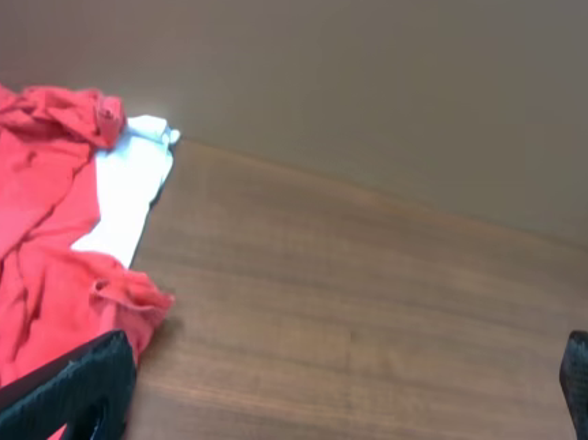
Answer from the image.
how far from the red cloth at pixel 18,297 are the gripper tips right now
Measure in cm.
I'd put it at 30.5 cm.
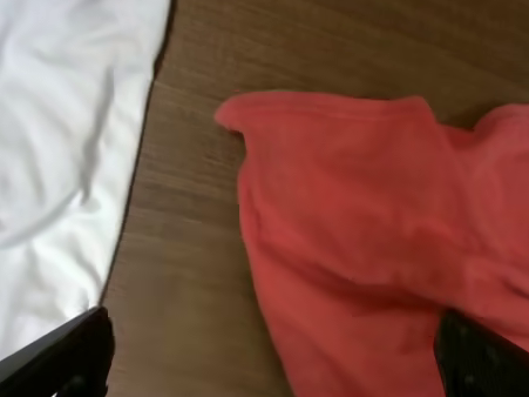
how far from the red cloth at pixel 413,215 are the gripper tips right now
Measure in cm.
I'd put it at 16.6 cm.
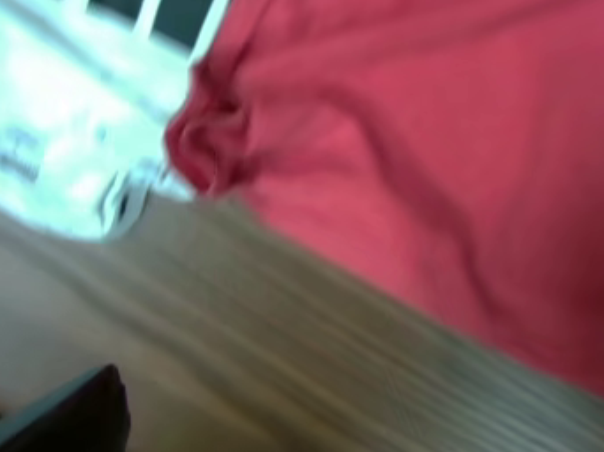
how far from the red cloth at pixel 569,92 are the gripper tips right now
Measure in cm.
I'd put it at 20.9 cm.
